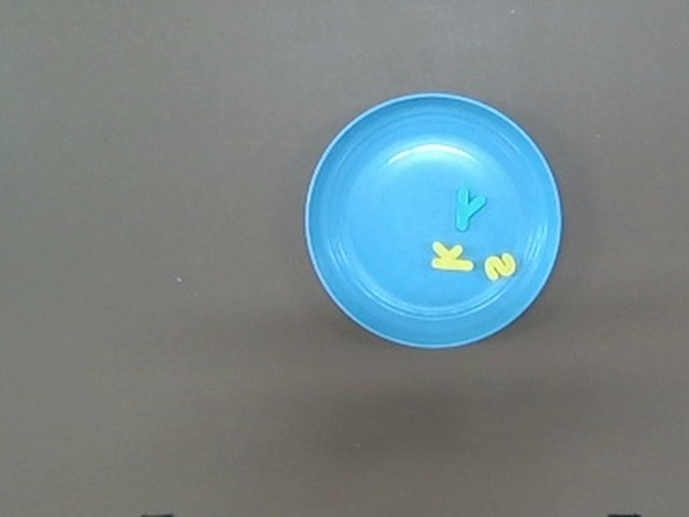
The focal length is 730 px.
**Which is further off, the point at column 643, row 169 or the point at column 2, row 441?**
The point at column 2, row 441.

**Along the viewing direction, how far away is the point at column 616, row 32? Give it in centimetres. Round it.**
54 cm.

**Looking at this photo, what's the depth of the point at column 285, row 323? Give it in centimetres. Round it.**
61 cm.

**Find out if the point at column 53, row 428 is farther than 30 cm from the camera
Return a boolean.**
True

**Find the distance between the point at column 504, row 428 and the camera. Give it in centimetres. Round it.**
60 cm.

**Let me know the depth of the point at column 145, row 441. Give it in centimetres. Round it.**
64 cm.

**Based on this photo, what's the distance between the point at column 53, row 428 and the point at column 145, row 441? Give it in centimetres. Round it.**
8 cm.

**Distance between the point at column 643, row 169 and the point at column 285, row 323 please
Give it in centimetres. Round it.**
32 cm.

